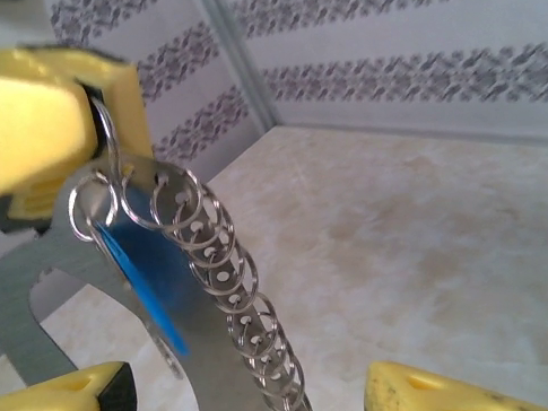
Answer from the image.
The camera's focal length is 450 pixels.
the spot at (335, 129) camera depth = 0.797 m.
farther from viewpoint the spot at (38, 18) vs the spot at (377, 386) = The spot at (38, 18).
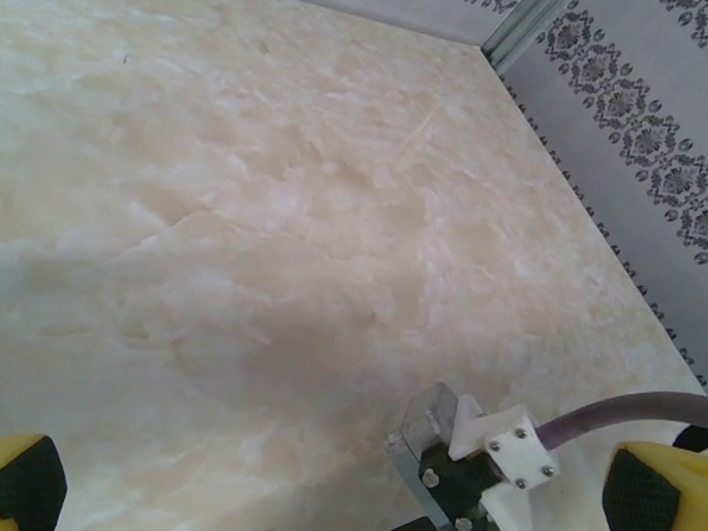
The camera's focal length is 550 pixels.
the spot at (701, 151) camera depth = 0.633 m.
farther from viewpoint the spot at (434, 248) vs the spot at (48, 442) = The spot at (434, 248).
